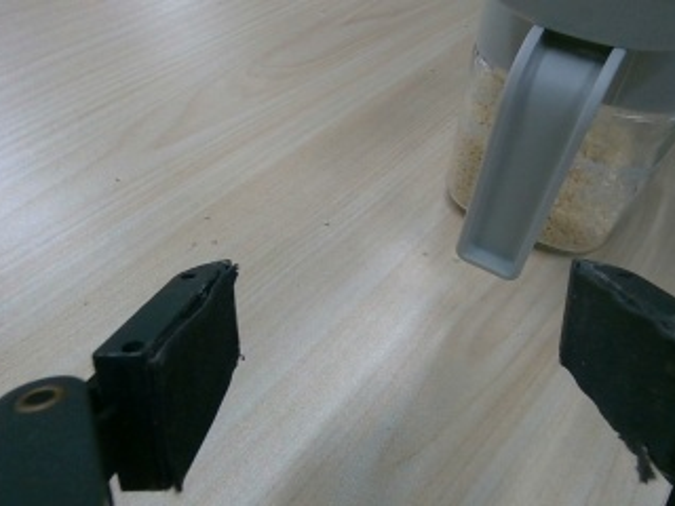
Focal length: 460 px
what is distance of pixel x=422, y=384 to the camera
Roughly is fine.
Close to 15 centimeters.
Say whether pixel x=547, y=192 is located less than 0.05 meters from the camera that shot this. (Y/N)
N
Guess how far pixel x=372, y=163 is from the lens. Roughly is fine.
22 centimeters from the camera.
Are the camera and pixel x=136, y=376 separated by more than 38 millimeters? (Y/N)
Y
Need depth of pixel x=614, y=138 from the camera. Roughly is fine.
That's 13 centimeters.
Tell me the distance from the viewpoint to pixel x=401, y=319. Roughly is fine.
17 centimeters from the camera.
